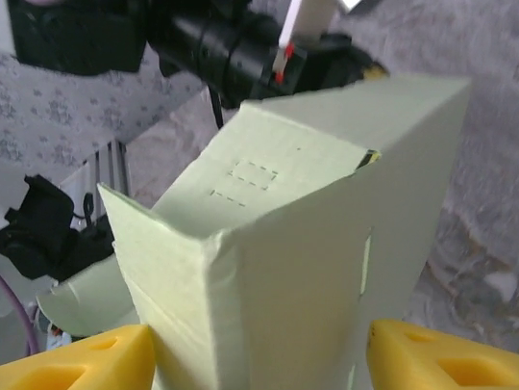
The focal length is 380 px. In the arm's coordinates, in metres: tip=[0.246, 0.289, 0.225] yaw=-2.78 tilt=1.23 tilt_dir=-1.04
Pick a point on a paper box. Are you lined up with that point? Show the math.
Paper box: at (269, 277)
Going straight down, the gripper lands at: (261, 339)
Error right in the picture ~ 0.015 m
Error up in the picture ~ -0.003 m
Picture right, in the arm's axes = (cos(yaw), sin(yaw)) = (cos(-2.78), sin(-2.78)) = (-0.935, -0.354)
Picture up, in the arm's axes = (-sin(yaw), cos(yaw)) = (0.354, -0.935)
Move = error right * picture right + error up * picture up = 0.015 * (-0.935, -0.354) + (-0.003) * (0.354, -0.935) = (-0.015, -0.003) m
New position = tip + move = (0.246, 0.289) + (-0.015, -0.003) = (0.231, 0.286) m
Length of the move = sqrt((-0.015)**2 + (-0.003)**2) = 0.015 m
Lined up (within 0.02 m)? 0.015 < 0.02, so yes
